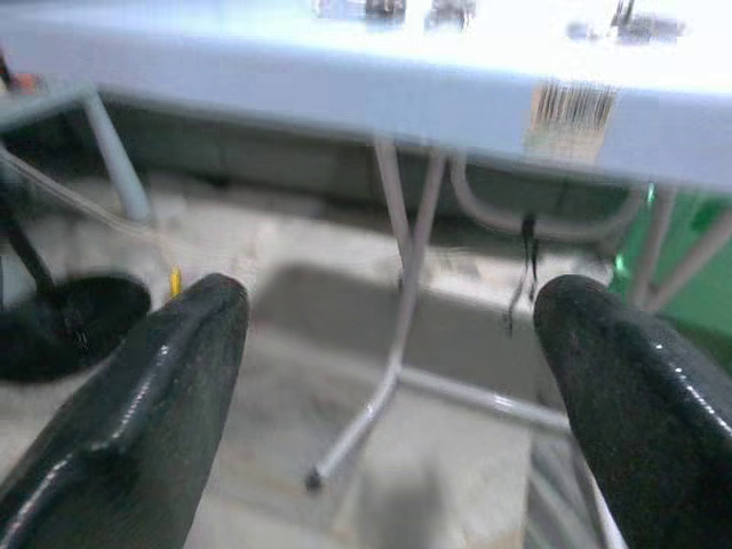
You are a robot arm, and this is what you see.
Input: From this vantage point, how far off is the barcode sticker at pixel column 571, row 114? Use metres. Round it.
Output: It's about 0.20 m away.
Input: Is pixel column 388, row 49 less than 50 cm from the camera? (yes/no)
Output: yes
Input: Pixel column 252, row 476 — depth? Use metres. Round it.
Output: Its depth is about 0.85 m.
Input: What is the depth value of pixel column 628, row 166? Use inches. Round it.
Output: About 8 in.
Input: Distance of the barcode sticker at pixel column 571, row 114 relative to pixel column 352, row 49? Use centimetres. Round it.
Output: Best guess: 10 cm.
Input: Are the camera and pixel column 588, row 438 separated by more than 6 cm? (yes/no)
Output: yes
